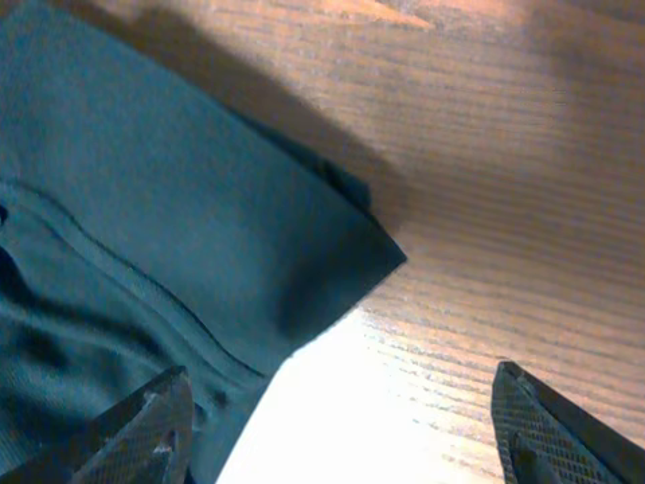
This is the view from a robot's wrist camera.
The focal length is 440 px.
The image puts the point at (x=573, y=437) at a depth of 6.2 cm.
Between the point at (x=250, y=118) and the point at (x=573, y=437), the distance is 14.7 cm.
The point at (x=12, y=270) lies at roughly 18.7 cm from the camera.
The camera is separated from the point at (x=266, y=149) by 16.0 cm.
Along the camera's viewing axis, the point at (x=187, y=159) is 16.4 cm out.
The depth of the point at (x=346, y=401) is 16.8 cm.
